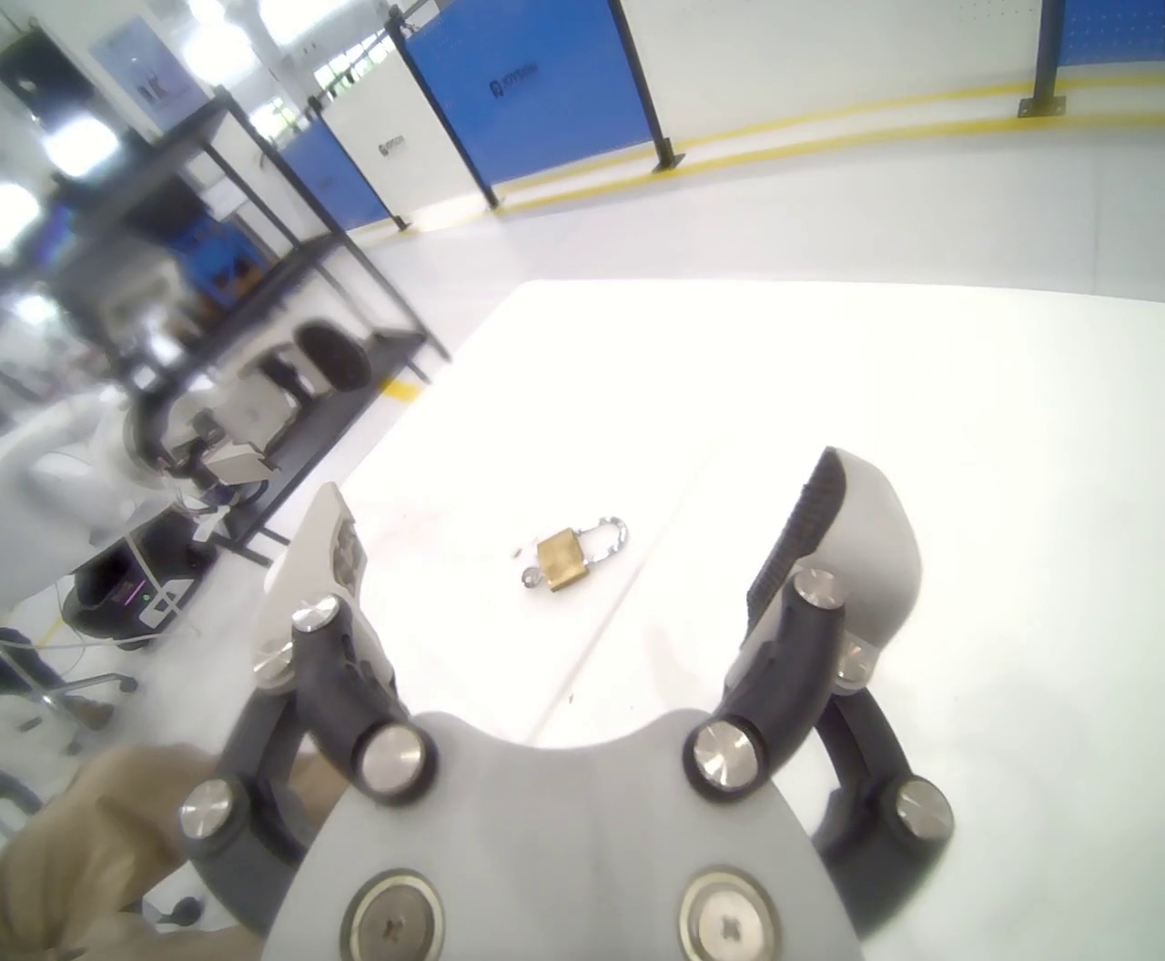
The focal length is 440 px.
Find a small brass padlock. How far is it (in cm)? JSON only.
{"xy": [564, 561], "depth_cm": 35.9}
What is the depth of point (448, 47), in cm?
215.6
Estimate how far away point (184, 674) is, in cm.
139.6
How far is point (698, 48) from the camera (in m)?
1.665
